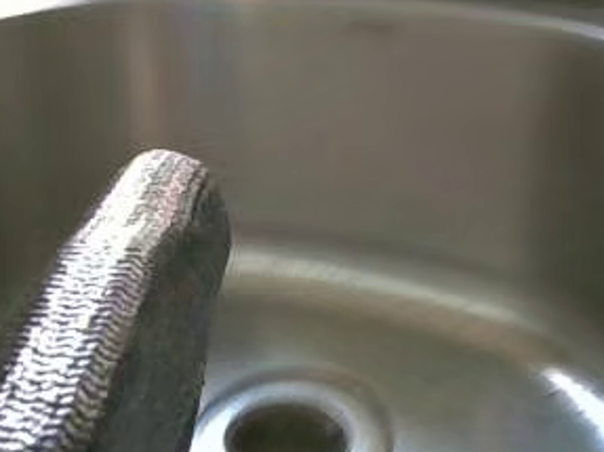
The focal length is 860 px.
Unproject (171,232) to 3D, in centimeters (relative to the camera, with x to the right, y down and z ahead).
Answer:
(-1.2, 0.0, 7.9)

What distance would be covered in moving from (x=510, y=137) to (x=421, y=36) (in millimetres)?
76

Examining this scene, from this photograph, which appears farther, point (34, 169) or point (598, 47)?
point (34, 169)

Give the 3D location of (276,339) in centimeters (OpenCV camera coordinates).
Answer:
(-1.4, 6.8, 53.2)

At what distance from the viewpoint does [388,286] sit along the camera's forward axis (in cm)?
54.5

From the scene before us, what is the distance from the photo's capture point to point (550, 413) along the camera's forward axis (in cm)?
46.5

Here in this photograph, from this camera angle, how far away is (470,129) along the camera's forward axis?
485 mm

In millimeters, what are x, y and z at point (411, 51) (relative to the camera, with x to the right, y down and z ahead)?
(63, -101, 482)

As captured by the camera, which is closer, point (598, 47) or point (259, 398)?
point (598, 47)

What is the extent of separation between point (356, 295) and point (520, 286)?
0.104m

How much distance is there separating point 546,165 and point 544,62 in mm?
58

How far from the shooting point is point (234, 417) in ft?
1.602

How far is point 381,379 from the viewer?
19.69 inches

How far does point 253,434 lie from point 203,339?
1.311ft

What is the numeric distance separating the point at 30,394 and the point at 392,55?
0.445 m

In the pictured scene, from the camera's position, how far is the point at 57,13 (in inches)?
19.22

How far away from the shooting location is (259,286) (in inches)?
22.14

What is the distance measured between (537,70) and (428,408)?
0.640 ft

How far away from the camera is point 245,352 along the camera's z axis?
1.724 feet

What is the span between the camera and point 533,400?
0.474 metres
